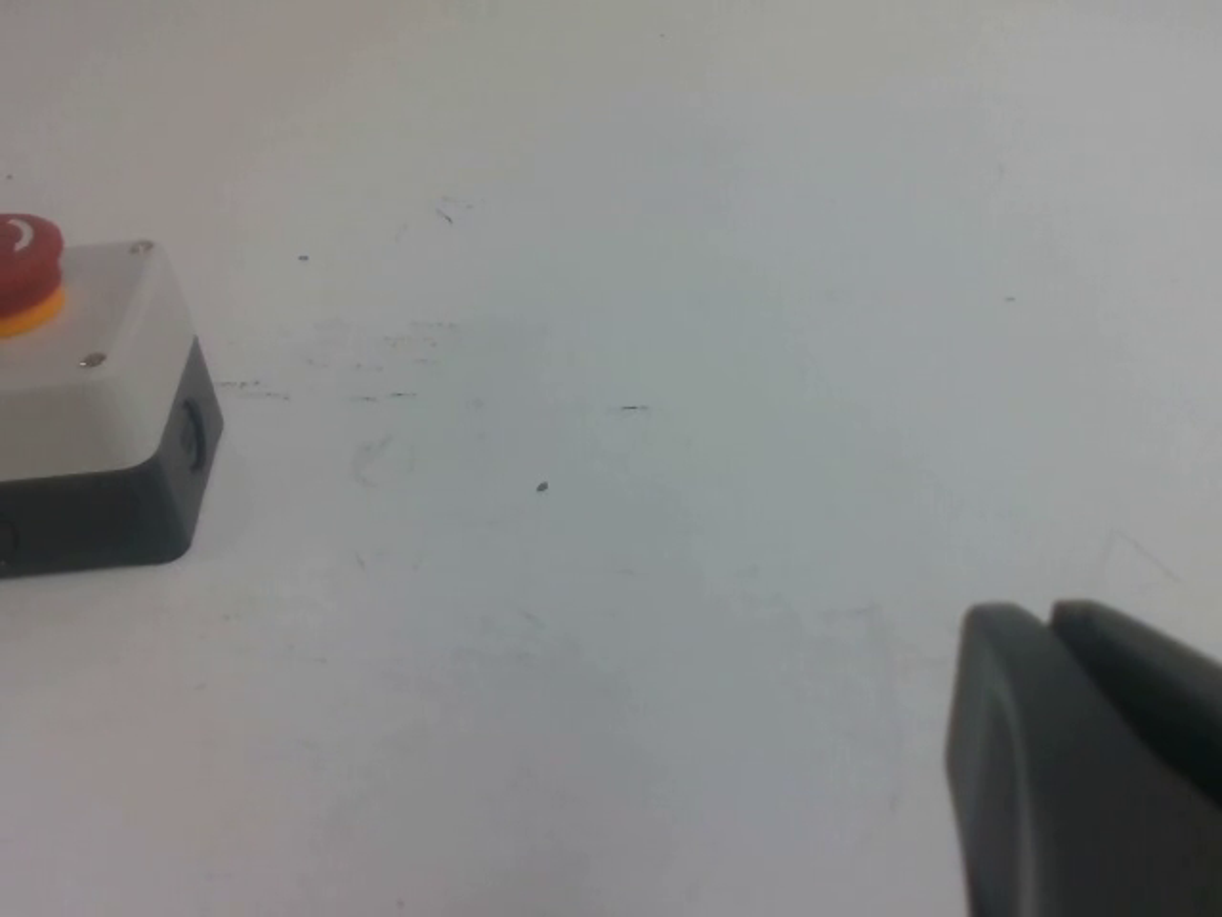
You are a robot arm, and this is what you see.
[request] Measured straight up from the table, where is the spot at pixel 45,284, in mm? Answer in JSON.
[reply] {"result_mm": 78}
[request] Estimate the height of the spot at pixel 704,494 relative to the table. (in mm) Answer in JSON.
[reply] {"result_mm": 0}
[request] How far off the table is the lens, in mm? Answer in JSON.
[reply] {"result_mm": 225}
